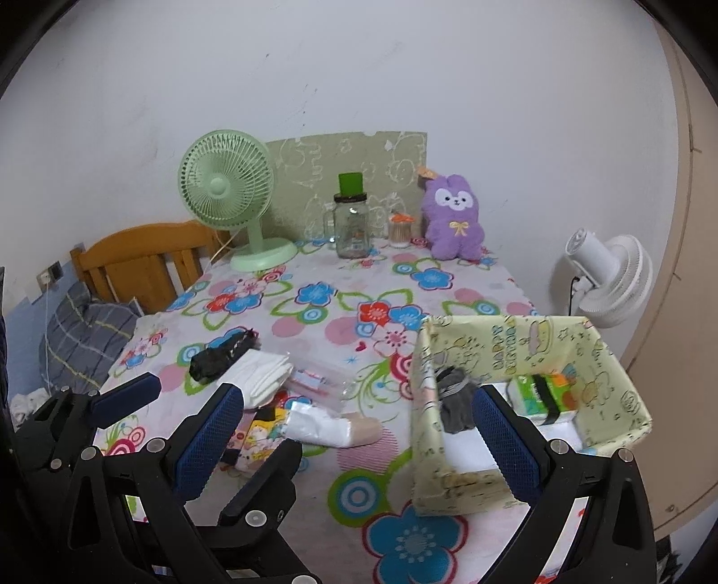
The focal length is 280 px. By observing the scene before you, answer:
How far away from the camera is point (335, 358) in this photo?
34.6 centimetres

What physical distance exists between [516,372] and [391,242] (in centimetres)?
46.6

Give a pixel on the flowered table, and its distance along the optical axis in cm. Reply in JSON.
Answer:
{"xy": [350, 315], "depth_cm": 42.3}

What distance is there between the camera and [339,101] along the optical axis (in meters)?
0.527

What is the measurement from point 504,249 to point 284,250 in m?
0.594

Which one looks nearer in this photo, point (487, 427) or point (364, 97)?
point (487, 427)

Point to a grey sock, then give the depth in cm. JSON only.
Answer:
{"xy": [456, 400], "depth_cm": 22.7}

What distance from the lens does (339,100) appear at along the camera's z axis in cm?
52.6

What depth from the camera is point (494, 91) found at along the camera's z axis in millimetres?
465

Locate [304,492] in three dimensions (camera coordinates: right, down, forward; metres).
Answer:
(-0.046, 0.162, 0.201)

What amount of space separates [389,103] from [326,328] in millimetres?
544

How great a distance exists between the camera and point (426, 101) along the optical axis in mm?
510

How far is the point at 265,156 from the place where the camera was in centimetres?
43.9

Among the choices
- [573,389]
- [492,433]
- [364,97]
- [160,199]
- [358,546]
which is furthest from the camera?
[160,199]

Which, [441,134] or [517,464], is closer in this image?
[517,464]

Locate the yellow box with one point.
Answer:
[597, 360]

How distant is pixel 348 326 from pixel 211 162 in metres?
0.398

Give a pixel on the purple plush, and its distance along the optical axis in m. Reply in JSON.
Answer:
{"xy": [453, 220], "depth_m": 0.549}

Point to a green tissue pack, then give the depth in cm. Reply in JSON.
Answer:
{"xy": [541, 395], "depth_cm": 22.7}

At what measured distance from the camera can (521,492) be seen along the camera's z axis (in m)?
0.061

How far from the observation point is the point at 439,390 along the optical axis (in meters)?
0.234

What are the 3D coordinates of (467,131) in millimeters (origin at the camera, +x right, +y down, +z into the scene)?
(273, -434, 540)
